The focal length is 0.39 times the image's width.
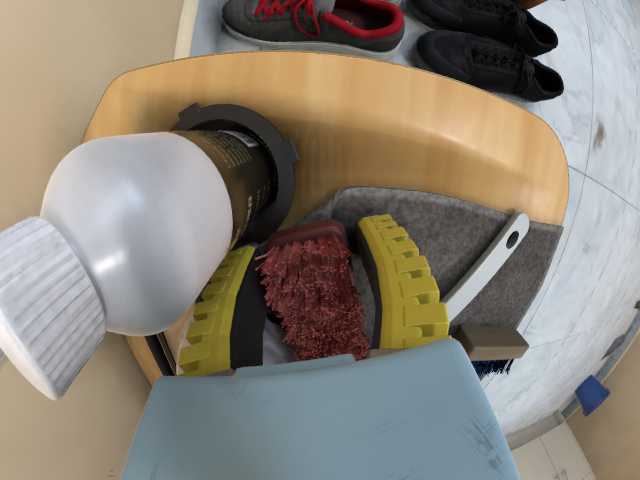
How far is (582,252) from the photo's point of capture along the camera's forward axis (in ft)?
1.530

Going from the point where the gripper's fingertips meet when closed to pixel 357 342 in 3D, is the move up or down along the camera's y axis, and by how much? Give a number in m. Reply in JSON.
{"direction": "down", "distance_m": 0.048}

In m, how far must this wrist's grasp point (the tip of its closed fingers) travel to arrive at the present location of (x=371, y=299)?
0.056

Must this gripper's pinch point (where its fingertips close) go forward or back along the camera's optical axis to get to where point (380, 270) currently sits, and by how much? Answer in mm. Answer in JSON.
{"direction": "back", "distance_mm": 49}

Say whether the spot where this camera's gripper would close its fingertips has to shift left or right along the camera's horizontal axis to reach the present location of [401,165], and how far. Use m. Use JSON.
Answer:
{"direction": "right", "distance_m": 0.051}

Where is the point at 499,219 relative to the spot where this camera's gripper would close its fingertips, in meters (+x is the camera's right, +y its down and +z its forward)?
(0.128, -0.023, 0.001)

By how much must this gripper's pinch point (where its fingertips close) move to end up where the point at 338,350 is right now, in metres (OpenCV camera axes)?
(0.015, 0.055, -0.006)

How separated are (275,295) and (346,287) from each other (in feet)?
0.118

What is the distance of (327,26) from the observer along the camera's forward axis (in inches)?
9.34

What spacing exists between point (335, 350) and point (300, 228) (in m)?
0.074

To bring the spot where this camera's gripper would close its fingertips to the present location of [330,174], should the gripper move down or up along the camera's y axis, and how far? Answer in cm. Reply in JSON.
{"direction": "up", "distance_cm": 4.5}

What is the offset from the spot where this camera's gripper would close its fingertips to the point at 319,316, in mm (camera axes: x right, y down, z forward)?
(4, 30, -17)

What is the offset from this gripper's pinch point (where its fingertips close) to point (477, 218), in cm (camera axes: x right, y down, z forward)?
(10.7, -2.3, 0.1)

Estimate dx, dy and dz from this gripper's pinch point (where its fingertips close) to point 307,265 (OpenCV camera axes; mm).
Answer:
(-1, 3, -27)

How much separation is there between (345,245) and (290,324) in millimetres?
50

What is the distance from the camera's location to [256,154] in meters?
0.123

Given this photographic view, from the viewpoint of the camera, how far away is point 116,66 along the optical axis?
0.443 feet

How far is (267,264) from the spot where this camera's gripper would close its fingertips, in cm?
3.7

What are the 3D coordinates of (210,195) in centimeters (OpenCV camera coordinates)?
(-3.0, -1.2, 6.4)

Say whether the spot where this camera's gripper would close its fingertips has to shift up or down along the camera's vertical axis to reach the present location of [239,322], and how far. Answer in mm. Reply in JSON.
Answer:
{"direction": "down", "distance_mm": 22}
